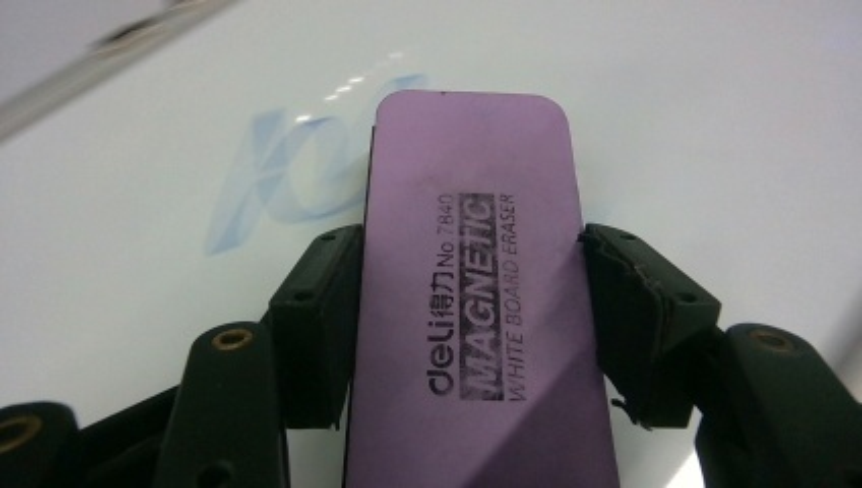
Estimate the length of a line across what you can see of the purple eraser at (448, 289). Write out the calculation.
True size ≈ 4.4 cm
Edges: (362, 289), (586, 289)
Apparent size = 586 - 362 = 224 px
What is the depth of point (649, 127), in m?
0.148
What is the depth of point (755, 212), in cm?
13.3
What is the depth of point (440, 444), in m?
0.074
